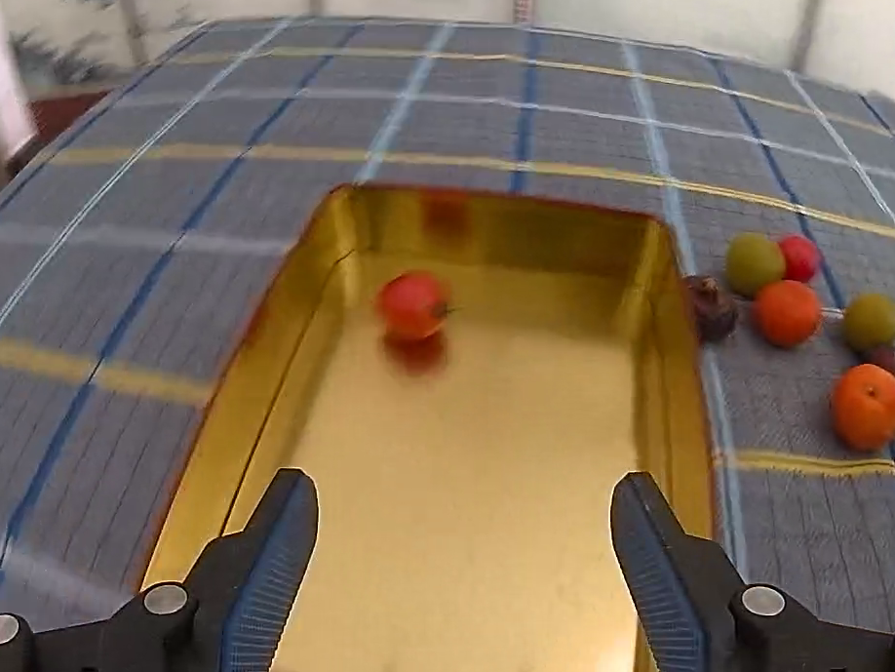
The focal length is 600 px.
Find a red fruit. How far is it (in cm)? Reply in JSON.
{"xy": [411, 303], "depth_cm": 27.4}
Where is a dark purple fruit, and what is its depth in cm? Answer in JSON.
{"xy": [715, 312], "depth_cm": 28.2}
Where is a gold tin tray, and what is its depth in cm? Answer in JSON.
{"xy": [460, 594], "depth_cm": 20.4}
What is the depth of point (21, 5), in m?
1.112
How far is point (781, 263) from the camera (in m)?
0.304
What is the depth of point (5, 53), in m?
1.205
